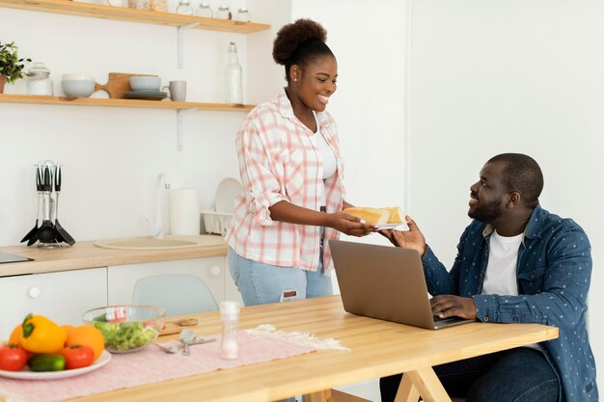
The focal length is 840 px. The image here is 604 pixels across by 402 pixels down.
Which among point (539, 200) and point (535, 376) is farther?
point (539, 200)

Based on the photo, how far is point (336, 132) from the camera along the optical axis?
10.3ft

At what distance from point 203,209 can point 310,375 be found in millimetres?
2539

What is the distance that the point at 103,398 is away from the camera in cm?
160

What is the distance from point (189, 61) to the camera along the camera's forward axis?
416 centimetres

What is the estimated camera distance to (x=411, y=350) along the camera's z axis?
6.54 feet

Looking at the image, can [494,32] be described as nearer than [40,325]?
No

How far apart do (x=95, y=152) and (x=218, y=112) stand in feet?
2.27

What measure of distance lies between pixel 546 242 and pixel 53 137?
7.52 ft

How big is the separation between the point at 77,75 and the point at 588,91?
2.16 metres

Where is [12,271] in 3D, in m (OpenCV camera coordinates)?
(-1.07, 0.26, 3.09)

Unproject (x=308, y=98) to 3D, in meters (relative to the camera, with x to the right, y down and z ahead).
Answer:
(0.02, -0.36, 2.97)

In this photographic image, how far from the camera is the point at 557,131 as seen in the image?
3607mm

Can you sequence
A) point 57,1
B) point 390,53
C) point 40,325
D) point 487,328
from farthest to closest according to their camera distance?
point 390,53 > point 57,1 > point 487,328 > point 40,325

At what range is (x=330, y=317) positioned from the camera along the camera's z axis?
2402 millimetres

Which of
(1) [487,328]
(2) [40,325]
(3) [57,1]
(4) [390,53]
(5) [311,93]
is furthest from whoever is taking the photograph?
(4) [390,53]

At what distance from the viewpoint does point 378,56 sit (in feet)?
14.0

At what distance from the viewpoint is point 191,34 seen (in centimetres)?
416

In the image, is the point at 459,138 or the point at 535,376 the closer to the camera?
the point at 535,376

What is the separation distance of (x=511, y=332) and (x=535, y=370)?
19cm

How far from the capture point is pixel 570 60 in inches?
140

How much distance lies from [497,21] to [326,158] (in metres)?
1.39

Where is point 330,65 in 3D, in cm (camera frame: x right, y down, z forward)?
(10, -48, 297)
